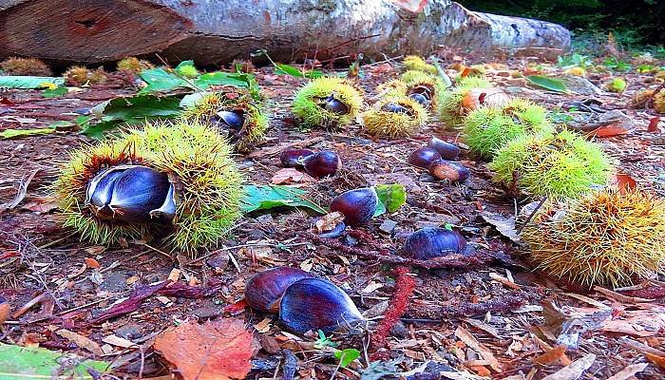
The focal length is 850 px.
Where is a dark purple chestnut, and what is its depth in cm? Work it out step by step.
Location: (317, 308)
Edges: (279, 303), (362, 315)
Apparent span = sqrt((362 - 279)**2 + (315 - 303)**2) = 84 px
Real span ~ 2.8 cm
Distance from the camera = focal length * real span / apparent span = 850 * 2.8 / 84 = 28.3 cm
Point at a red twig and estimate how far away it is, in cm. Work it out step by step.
Location: (395, 306)
Edges: (377, 348), (409, 271)
Apparent span = sqrt((409 - 377)**2 + (348 - 271)**2) = 83 px
Real span ~ 2.9 cm
Distance from the camera = focal length * real span / apparent span = 850 * 2.9 / 83 = 29.7 cm
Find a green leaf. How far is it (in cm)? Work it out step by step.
Location: (130, 112)
Edges: (82, 124), (180, 100)
Apparent span = sqrt((180 - 82)**2 + (124 - 100)**2) = 101 px
Real span ~ 5.5 cm
Distance from the camera = focal length * real span / apparent span = 850 * 5.5 / 101 = 46.3 cm
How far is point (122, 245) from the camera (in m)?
0.33
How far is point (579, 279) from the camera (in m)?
0.31
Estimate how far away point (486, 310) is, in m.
0.30
